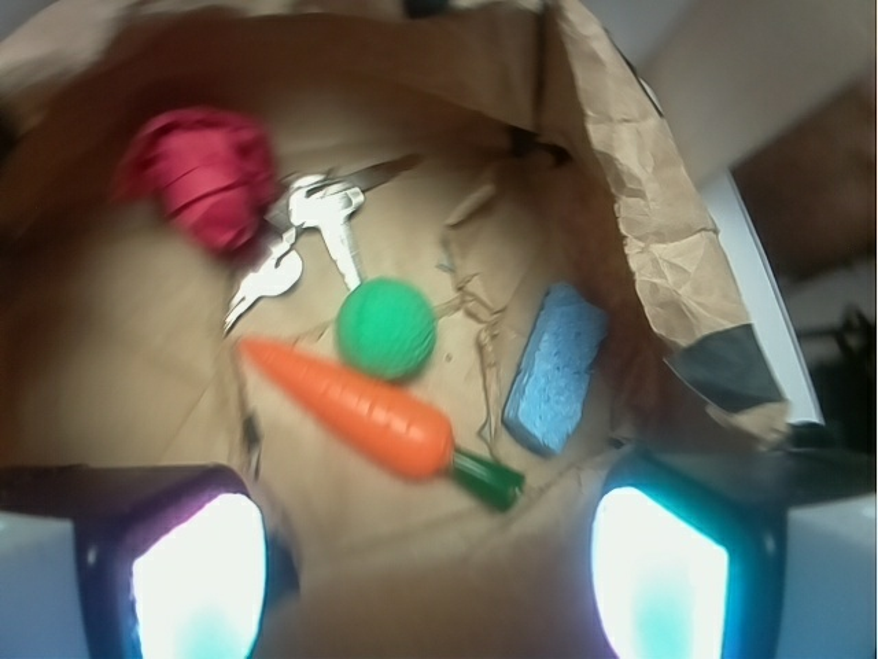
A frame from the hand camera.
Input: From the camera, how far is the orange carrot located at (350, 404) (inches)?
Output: around 7.2 inches
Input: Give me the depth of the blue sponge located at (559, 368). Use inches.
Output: around 7.6 inches
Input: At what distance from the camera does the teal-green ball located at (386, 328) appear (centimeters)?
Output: around 17.5 centimeters
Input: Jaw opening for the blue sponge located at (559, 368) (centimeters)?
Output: around 3.0 centimeters
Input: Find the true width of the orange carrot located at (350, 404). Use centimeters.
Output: around 2.6 centimeters
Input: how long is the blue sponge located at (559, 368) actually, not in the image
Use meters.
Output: around 0.070 meters
